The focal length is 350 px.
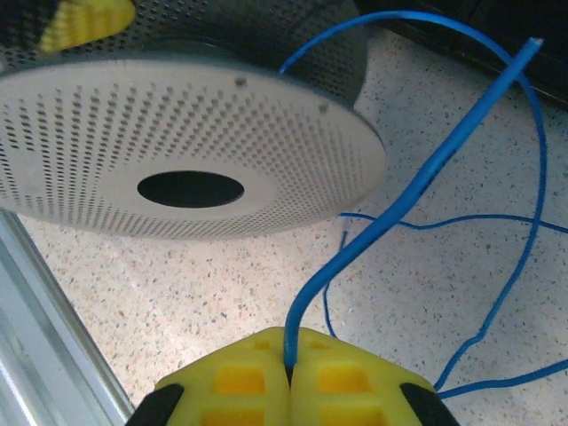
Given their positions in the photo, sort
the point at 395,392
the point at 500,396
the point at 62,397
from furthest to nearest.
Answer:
the point at 62,397 → the point at 500,396 → the point at 395,392

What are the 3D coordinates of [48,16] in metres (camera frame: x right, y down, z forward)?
(-0.080, -0.068, 0.117)

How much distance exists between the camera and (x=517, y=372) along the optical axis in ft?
0.81

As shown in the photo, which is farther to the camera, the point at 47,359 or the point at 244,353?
the point at 47,359

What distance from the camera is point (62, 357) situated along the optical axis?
28.1cm

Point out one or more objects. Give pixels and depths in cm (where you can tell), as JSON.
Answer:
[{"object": "aluminium rail", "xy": [35, 303], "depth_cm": 29.3}, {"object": "blue cable", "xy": [417, 186]}]

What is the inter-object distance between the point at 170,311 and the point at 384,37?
29.8cm

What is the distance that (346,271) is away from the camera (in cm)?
27.1

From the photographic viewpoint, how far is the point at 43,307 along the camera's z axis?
291mm

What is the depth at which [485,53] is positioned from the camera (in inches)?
10.05

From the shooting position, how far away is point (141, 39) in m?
0.15

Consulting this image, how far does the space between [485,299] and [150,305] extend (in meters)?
0.26

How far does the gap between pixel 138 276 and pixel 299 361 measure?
25.0 centimetres

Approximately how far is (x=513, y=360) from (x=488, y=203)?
0.12 m

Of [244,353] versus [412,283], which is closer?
[244,353]

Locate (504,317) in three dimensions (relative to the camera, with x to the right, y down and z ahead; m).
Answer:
(0.161, 0.074, 0.253)

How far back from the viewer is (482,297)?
0.26 m

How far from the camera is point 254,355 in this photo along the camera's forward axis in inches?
2.92
